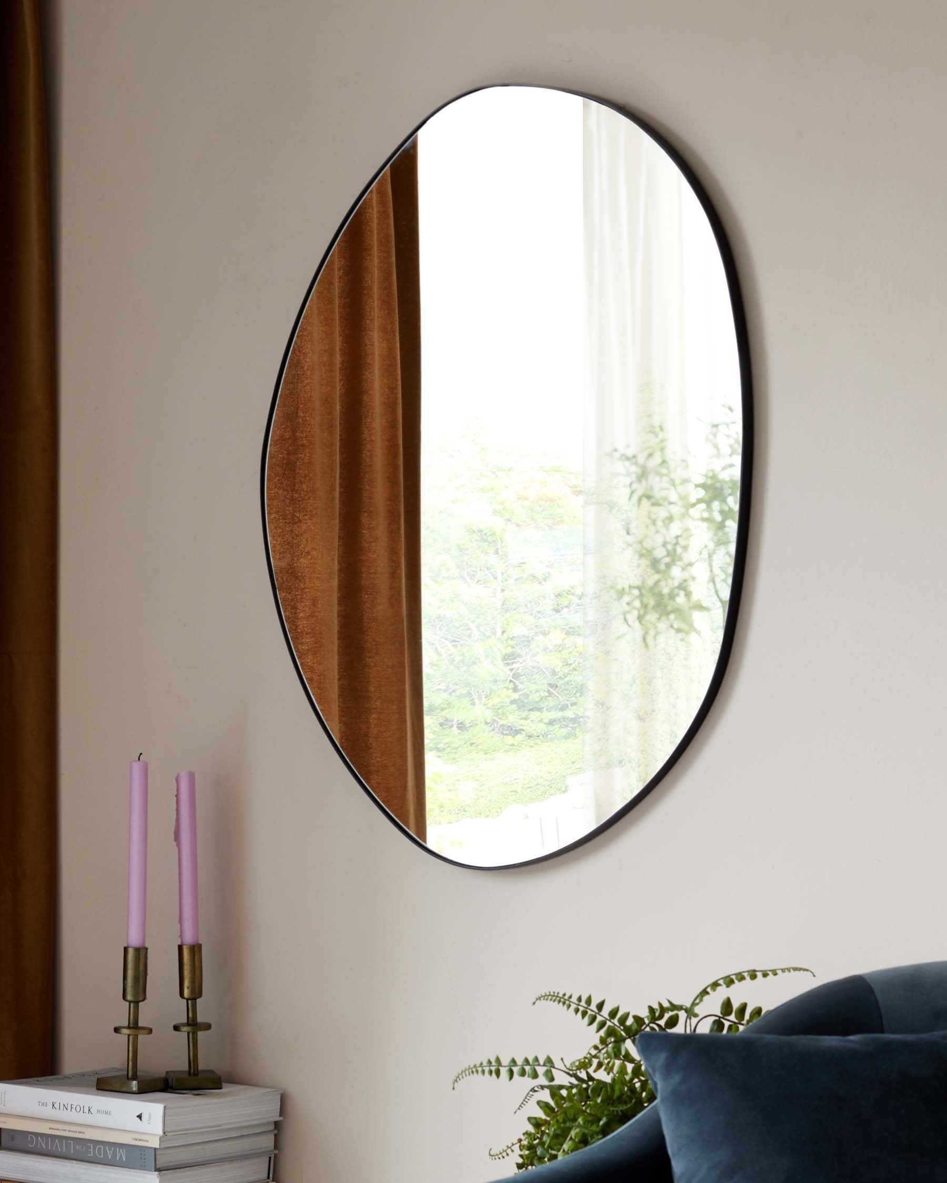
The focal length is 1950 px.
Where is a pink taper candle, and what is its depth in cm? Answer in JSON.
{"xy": [138, 849], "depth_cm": 232.1}
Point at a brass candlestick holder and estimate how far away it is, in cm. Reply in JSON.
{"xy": [192, 1025], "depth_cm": 231.9}
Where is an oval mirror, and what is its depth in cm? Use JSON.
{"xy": [516, 477], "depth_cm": 217.2}
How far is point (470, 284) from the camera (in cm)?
222.0
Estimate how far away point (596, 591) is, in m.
2.10
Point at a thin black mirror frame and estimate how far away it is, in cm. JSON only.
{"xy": [740, 514], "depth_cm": 200.2}
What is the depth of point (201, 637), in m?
2.49
